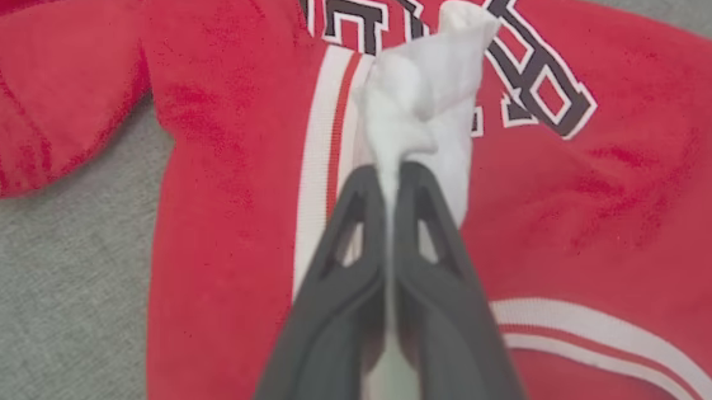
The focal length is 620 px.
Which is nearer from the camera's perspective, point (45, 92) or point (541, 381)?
point (541, 381)

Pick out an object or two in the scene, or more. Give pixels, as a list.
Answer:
- white sleeve (423, 83)

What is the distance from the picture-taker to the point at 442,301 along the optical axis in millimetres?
77

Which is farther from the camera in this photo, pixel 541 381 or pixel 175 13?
pixel 175 13

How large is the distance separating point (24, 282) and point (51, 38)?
8.7cm

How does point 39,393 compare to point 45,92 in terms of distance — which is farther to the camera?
point 45,92

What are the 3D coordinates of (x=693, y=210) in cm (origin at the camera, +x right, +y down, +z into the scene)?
(11.7, 0.4, 20.7)

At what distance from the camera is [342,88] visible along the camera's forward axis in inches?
8.23

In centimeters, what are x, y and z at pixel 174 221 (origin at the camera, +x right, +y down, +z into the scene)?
(-5.6, 0.6, 20.1)

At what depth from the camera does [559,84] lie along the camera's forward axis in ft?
0.76

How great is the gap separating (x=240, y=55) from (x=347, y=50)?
0.122 feet

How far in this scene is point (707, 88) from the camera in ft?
0.72

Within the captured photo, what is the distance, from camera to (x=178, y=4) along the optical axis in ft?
0.74

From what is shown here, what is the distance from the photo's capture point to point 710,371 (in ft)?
0.61

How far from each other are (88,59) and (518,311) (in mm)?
170

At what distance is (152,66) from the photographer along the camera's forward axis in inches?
8.57

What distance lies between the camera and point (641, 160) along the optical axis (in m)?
0.21

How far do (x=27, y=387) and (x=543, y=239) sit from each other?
0.16m
